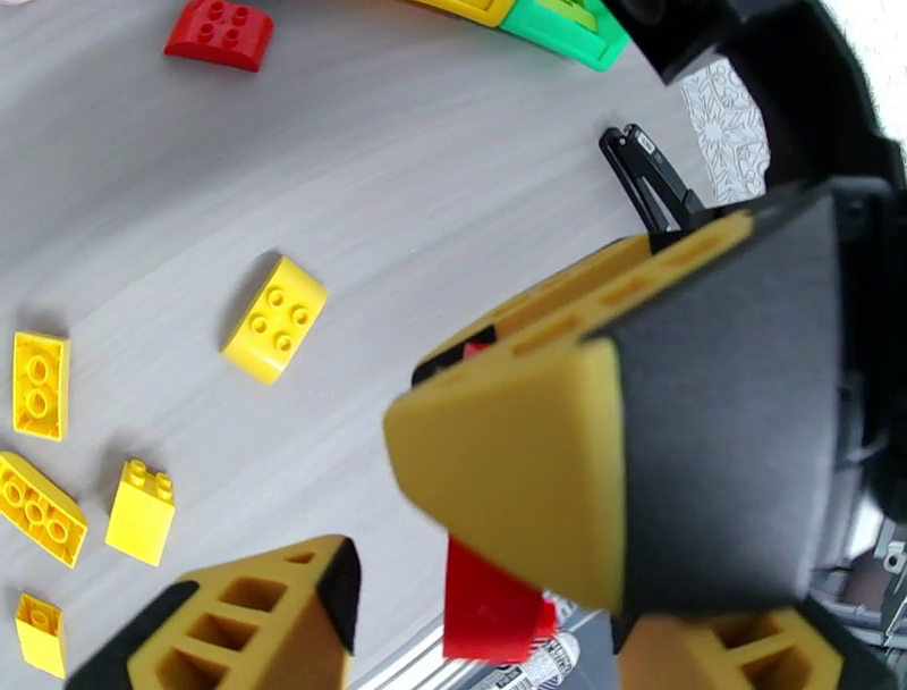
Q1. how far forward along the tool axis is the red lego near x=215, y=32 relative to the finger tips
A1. 7.2 in

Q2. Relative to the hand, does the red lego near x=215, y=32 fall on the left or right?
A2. Left

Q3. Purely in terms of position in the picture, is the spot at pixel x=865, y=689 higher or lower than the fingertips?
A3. Lower

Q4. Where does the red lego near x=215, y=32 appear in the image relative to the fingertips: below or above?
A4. Above

